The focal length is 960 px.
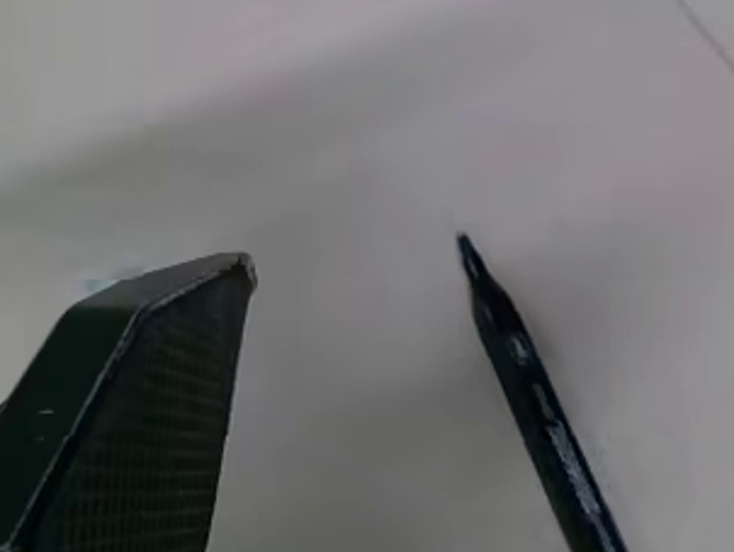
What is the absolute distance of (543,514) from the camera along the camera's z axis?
0.226 m

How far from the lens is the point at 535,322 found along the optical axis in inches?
9.81

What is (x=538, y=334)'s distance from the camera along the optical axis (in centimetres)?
24.7

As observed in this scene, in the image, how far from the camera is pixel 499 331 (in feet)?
0.753

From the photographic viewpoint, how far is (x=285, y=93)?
26.1cm

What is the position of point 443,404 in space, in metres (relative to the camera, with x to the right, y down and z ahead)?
(0.019, 0.031, 0.231)

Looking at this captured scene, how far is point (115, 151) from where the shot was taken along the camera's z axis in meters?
0.238

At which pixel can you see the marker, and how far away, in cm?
[557,482], 21.7 cm

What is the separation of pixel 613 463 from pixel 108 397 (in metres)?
0.188

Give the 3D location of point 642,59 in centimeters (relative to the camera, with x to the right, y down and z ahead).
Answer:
(9.2, -7.2, 31.1)

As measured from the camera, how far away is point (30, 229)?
223 millimetres

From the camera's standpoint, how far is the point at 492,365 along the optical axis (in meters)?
0.239
